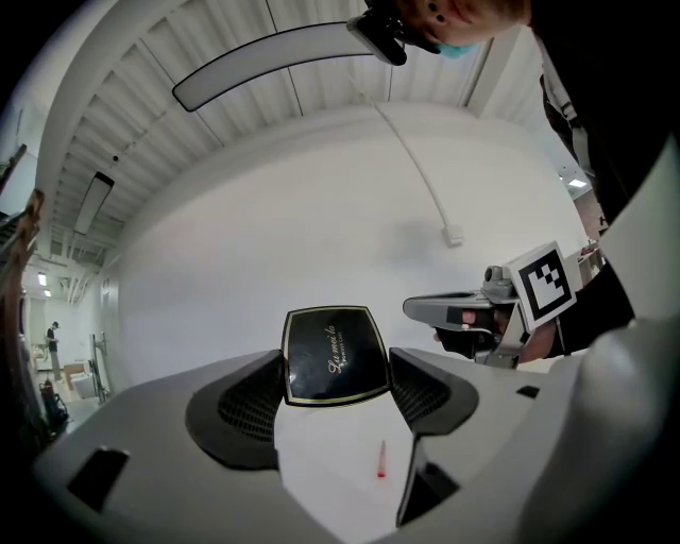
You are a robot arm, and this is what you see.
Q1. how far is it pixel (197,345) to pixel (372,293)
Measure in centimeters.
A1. My estimate is 102.2 cm.

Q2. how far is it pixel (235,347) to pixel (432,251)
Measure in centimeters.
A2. My estimate is 106.5 cm.

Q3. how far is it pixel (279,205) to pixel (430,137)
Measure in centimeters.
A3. My estimate is 106.8 cm.

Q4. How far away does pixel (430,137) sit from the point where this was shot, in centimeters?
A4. Approximately 78.4 cm.

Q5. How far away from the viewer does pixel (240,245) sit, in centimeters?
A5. The camera is 76.8 cm from pixel (240,245).

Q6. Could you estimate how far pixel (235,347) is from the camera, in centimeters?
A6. Somewhere near 68.0 cm.

